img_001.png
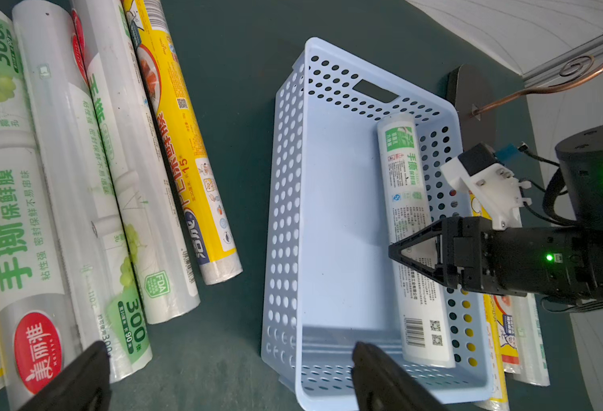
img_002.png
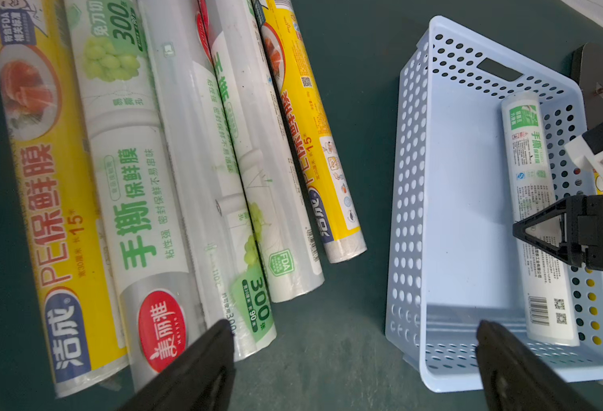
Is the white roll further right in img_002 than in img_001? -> Yes.
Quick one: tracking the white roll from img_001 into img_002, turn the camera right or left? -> Right.
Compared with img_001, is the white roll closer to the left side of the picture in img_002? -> No.
